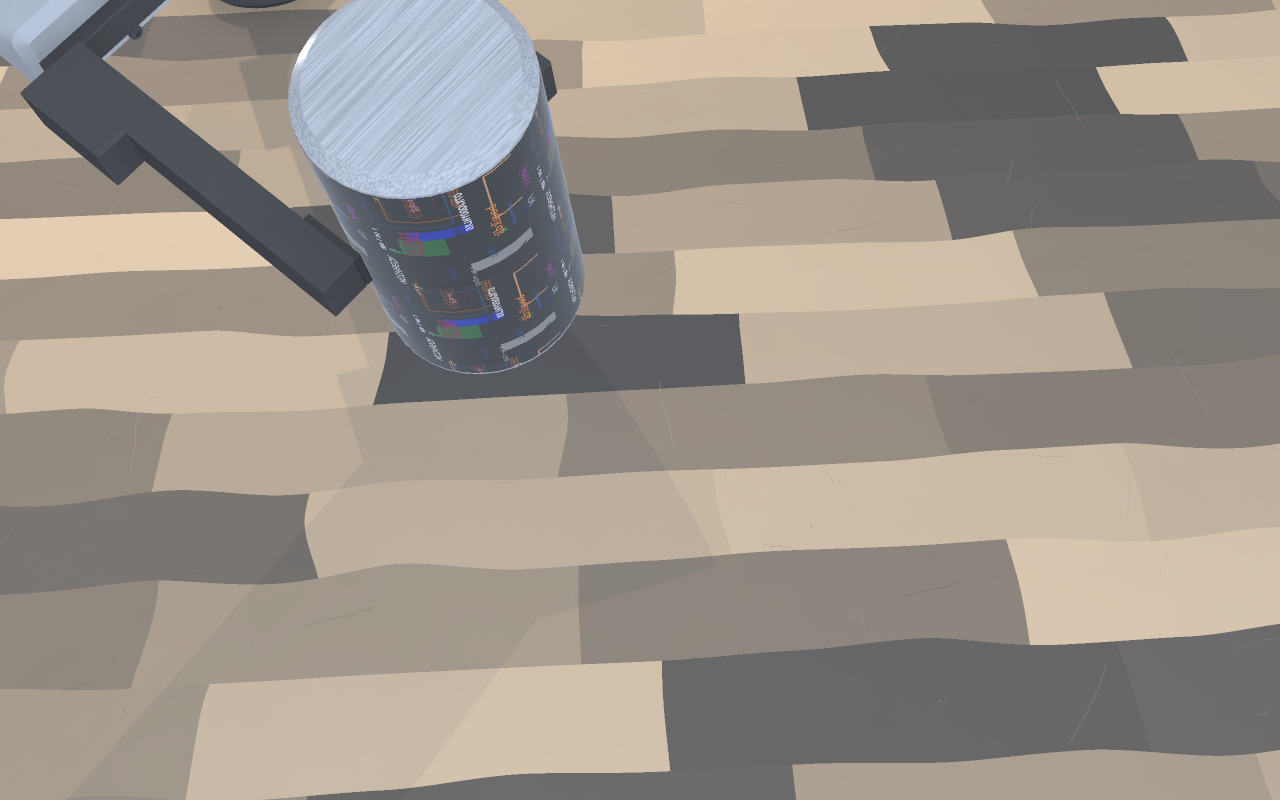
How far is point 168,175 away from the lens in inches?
18.72

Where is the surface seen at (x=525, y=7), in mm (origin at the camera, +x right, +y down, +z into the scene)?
(-66, -226, 912)

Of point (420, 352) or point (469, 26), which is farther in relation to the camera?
point (420, 352)

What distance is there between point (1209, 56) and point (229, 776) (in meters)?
0.63

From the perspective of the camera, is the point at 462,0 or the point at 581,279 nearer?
the point at 462,0

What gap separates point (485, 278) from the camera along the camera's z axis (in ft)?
1.46

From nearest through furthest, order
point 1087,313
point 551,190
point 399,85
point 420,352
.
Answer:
point 399,85
point 551,190
point 420,352
point 1087,313

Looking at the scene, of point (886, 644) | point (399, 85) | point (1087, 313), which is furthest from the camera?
point (1087, 313)

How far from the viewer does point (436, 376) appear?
684mm

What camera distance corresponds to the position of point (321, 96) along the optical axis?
0.41m

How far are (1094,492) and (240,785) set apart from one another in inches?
13.38

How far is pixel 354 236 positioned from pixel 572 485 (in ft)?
0.72

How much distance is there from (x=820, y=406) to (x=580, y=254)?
19.4 cm

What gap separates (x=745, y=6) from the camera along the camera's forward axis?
907 mm

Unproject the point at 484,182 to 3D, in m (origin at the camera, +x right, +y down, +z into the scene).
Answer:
(-0.040, -0.055, 0.404)

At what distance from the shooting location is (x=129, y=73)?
871mm

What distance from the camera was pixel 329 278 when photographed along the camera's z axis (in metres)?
0.45

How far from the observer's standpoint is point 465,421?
2.176ft

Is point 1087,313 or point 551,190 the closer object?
point 551,190

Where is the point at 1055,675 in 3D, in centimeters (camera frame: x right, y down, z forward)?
(14.7, 9.8, 56.1)

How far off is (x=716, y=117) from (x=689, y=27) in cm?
9.2

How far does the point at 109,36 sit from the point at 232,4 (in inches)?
17.54

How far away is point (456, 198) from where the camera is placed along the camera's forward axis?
1.325 ft
